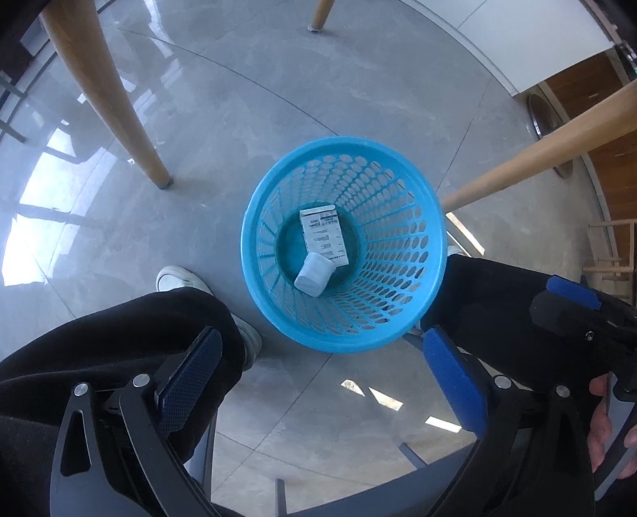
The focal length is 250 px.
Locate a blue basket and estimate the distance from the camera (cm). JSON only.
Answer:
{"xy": [343, 244], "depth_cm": 51.9}

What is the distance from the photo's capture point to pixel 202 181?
49.7 cm

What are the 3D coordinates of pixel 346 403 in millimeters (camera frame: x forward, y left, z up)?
(560, -71, -371)

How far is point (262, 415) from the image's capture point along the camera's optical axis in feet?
1.709

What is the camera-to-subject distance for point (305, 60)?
21.07 inches

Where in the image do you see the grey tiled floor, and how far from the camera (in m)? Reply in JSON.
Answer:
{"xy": [221, 126], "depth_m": 0.501}

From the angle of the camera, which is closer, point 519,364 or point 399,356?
point 519,364

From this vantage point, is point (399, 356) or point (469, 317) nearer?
point (469, 317)

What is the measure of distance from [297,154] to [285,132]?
0.999ft

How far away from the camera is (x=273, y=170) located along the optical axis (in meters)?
0.276

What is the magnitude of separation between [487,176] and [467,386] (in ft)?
1.463

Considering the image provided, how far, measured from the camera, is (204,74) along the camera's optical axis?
486mm

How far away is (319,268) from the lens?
0.483m

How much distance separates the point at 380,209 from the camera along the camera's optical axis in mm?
428

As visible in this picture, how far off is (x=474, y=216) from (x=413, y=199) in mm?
432

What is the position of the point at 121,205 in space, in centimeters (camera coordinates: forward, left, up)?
(45.7, 47.4, 12.7)

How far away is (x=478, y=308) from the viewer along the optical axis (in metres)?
0.350

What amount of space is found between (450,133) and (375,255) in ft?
1.601

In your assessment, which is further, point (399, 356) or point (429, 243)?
point (399, 356)
